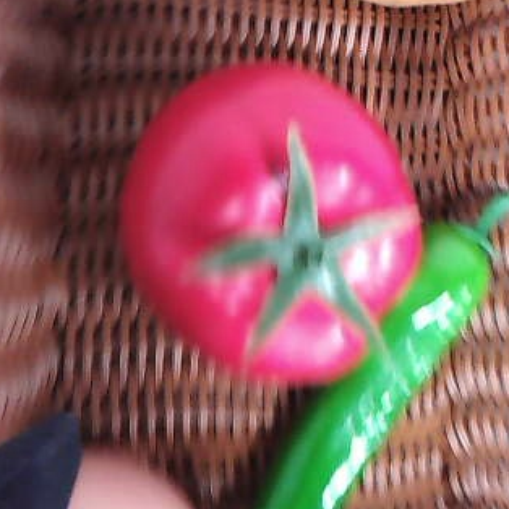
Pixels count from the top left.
Question: Who's farther from the camera here, the green pepper at (349, 420) or the tomato at (273, 239)? Reply in plain English.
Answer: That's the green pepper.

Question: Could you tell me the width of the tomato at (273, 239)? Reply in plain English.
Answer: Best guess: 7.8 centimeters.

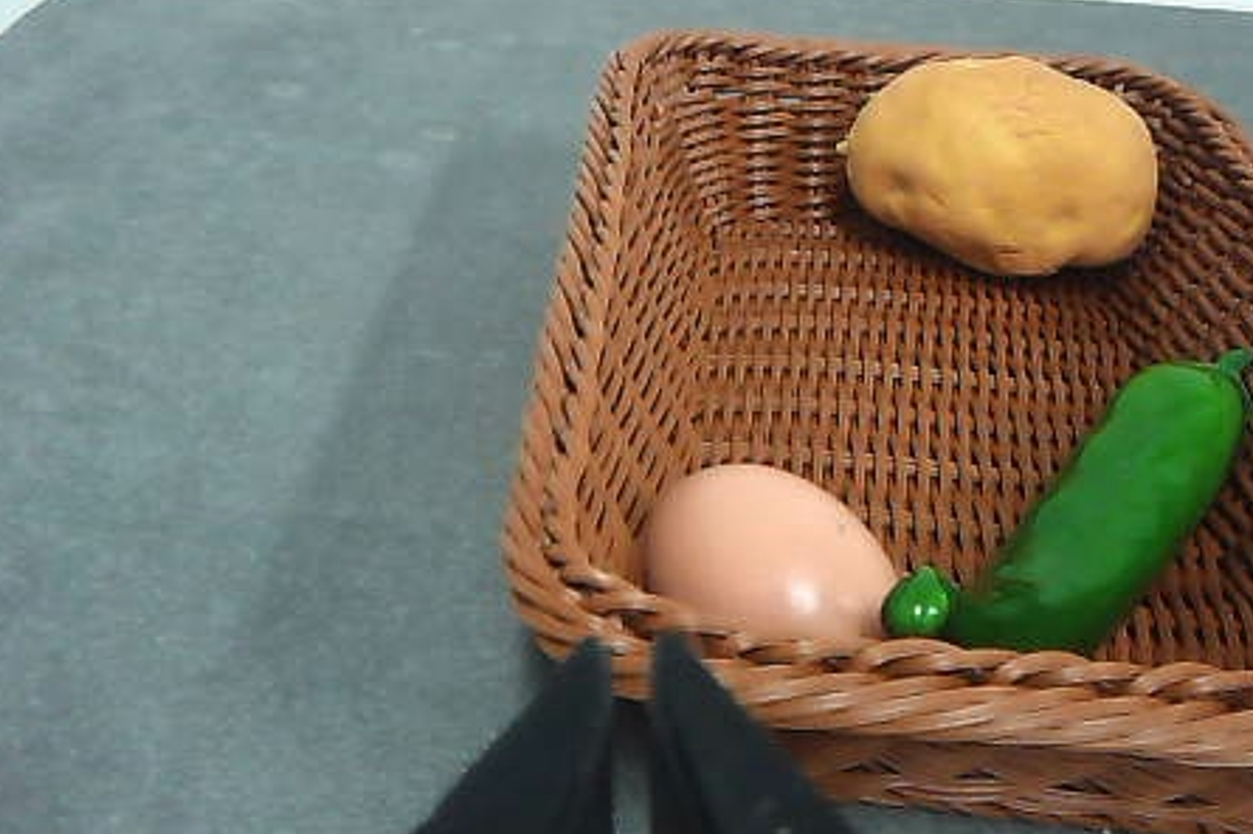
Question: Who's farther from the camera here, the green pepper at (1147, 471) or the orange-yellow potato-like fruit at (1009, 162)? Reply in plain English.
Answer: That's the orange-yellow potato-like fruit.

Question: Could you tell me the width of the orange-yellow potato-like fruit at (1009, 162)? Reply in plain English.
Answer: Best guess: 6.3 centimeters.

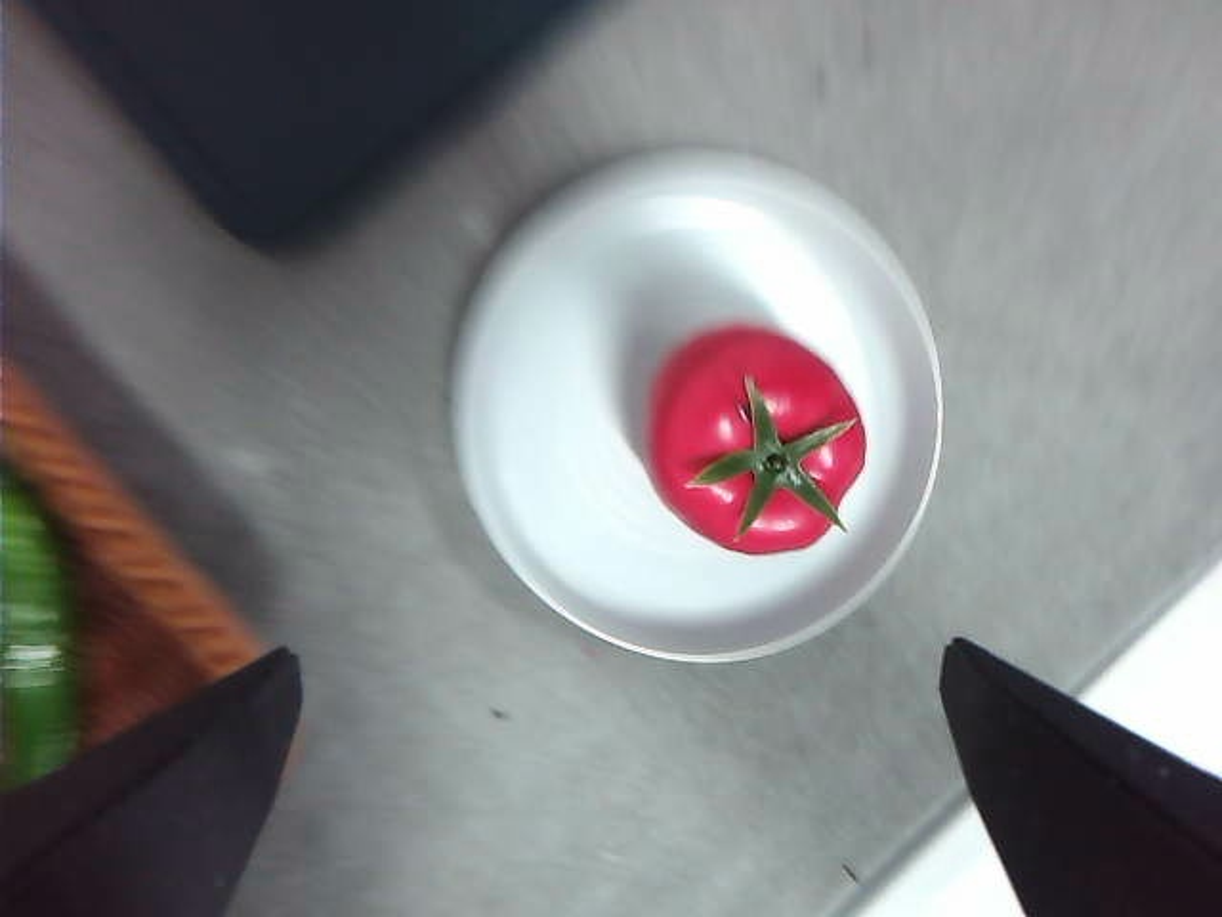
Question: Who's farther from the camera here, the plate at (669, 247) or the basket at (197, 639)? Reply in plain English.
Answer: That's the plate.

Question: Could you tell me the width of the plate at (669, 247)? Reply in plain English.
Answer: Best guess: 18.7 centimeters.

